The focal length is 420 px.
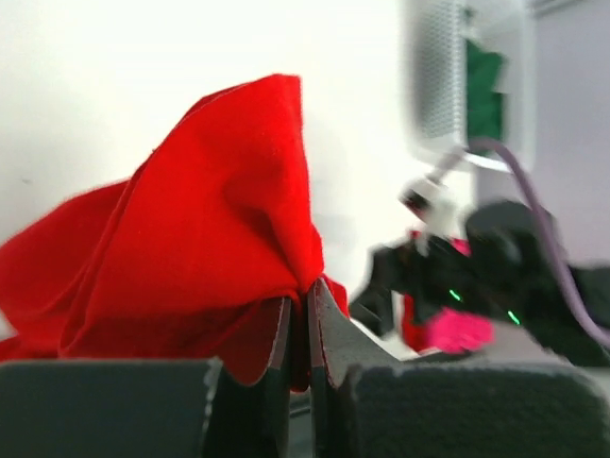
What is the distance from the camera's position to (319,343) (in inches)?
3.41

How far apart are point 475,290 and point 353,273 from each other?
0.289 metres

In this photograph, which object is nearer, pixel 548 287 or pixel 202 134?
pixel 202 134

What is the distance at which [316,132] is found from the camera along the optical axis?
2.041 ft

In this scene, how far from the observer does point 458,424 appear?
3.0cm

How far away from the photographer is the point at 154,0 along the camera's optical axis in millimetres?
470

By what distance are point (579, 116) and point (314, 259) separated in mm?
865

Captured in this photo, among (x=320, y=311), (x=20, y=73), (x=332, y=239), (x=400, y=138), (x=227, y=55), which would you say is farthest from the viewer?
(x=400, y=138)

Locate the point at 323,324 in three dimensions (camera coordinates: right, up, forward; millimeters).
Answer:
(4, -22, 97)

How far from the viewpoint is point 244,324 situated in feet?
0.321

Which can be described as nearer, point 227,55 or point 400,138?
point 227,55

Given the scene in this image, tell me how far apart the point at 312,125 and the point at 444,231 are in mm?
275

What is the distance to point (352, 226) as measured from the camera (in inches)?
26.22

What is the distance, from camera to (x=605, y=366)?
0.313 m

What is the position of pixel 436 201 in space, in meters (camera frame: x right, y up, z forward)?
(0.136, 0.029, 0.432)

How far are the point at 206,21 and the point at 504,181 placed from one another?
2.202 feet

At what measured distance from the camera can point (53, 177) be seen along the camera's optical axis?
410 mm

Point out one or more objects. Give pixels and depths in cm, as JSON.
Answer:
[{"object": "red cloth", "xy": [207, 232], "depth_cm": 13.0}]
